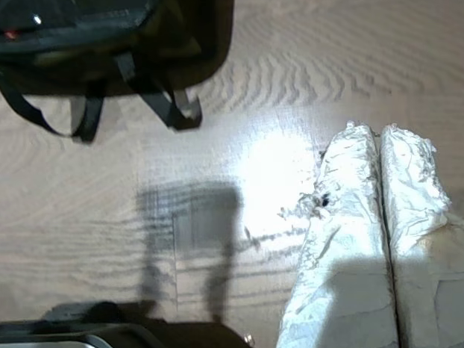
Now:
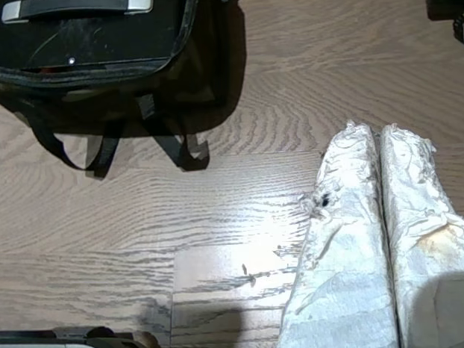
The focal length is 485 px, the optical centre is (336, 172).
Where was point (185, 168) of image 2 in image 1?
[177, 128]
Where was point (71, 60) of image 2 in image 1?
[37, 19]
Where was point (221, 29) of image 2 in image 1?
out of view
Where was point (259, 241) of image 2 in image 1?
[261, 203]
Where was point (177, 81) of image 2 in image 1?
[157, 36]
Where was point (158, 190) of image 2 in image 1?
[150, 153]
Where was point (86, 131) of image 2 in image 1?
[68, 92]
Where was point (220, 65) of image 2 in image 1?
[205, 12]
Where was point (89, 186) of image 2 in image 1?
[78, 152]
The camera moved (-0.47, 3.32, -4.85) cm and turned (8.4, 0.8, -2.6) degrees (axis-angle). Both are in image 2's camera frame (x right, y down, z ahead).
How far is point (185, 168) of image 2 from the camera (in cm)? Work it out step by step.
Match in image 1: (177, 128)
Lens distortion: small
With the camera's turn undone = (177, 128) rotated by (-8.4, -0.8, 2.6) degrees = (171, 192)
Disparity in y = 192 - 168 = 24 px
Pixels from centre = 192 - 172 = 20 px
Depth = (focal length · move down - pixels from centre · move ahead) / disparity = (485 · 3.32 - 20 · (-4.85)) / 24 = (1610.2 - (-97)) / 24 = 1707.2 / 24 = 71.1 cm
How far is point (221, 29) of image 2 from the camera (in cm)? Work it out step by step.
Match in image 1: out of view, so can't triangulate
Depth by eye ≈ 71.3 cm
